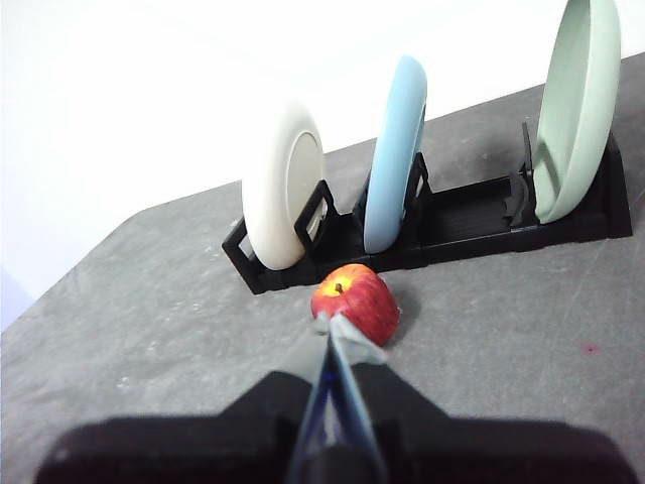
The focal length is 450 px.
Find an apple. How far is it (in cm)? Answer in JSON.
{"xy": [353, 291], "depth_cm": 36.9}
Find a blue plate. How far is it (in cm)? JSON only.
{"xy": [399, 140], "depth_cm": 37.1}
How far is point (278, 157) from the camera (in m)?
0.444
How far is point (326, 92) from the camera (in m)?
0.785
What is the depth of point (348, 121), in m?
0.806
